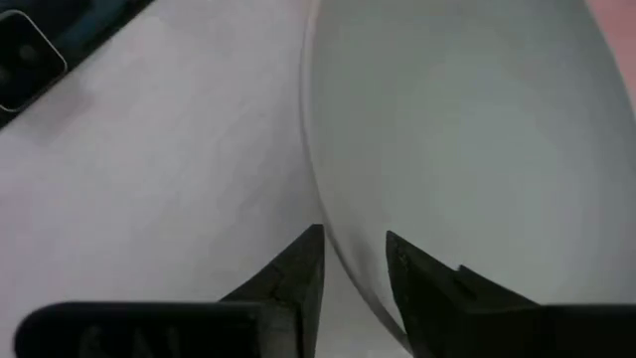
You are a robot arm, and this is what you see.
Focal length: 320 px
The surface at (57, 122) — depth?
0.194 m

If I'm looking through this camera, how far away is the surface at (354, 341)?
0.175 m

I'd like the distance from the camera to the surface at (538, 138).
0.176 m

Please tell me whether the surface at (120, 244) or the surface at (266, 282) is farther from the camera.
the surface at (120, 244)

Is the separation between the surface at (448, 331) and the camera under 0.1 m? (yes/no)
yes

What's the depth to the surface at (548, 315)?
0.038 m

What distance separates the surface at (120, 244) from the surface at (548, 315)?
0.193 m

